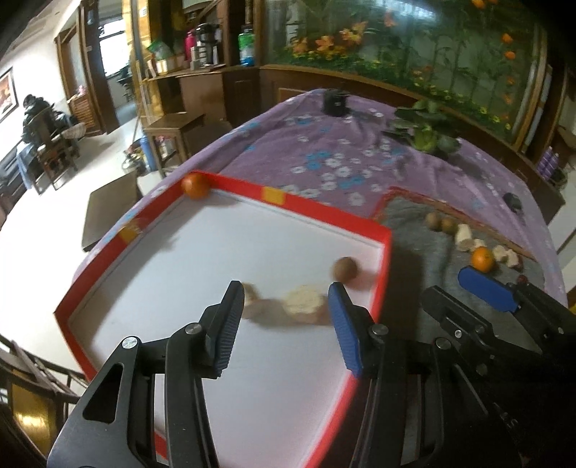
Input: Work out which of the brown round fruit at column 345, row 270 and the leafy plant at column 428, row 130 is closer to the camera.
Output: That's the brown round fruit.
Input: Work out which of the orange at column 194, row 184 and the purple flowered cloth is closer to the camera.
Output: That's the orange.
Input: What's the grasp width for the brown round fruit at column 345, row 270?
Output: About 1 inch.
